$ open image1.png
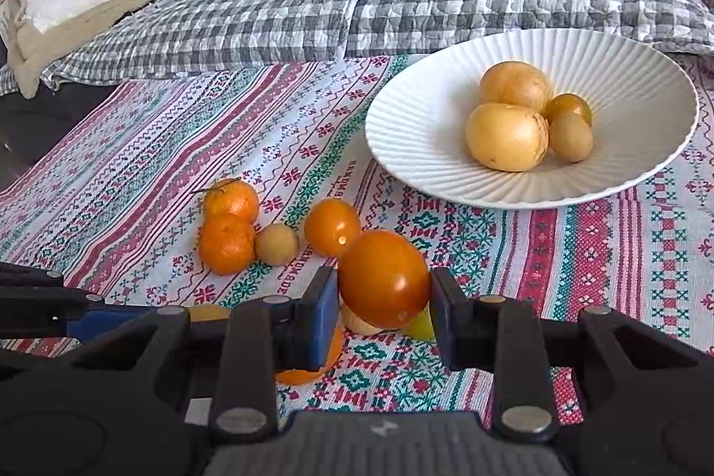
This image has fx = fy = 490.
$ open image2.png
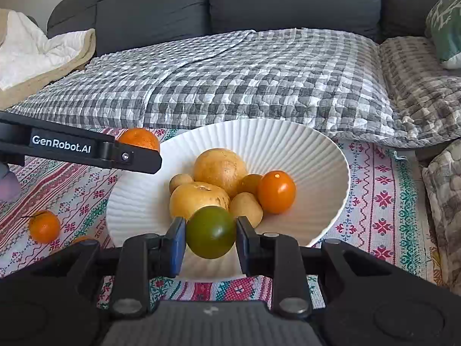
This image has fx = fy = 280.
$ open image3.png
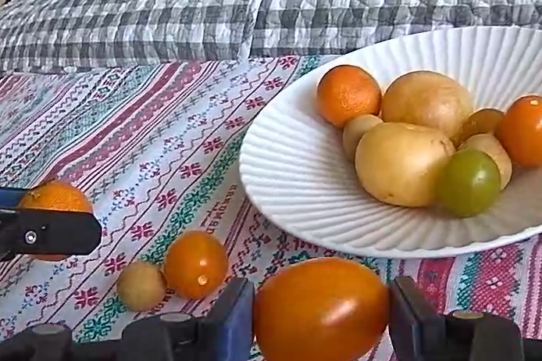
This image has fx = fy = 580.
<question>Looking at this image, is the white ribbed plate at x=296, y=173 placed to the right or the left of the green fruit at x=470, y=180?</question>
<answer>Left</answer>
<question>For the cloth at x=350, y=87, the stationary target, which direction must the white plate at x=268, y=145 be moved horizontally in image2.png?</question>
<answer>Right</answer>
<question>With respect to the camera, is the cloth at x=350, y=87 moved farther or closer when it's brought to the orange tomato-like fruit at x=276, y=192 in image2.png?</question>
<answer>Closer</answer>
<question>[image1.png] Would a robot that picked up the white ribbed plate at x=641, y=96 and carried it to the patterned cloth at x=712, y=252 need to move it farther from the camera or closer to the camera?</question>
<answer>Closer</answer>
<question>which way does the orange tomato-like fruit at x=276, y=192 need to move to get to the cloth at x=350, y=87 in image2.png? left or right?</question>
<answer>Right</answer>
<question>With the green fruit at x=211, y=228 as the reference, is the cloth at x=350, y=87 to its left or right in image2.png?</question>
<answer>Right</answer>
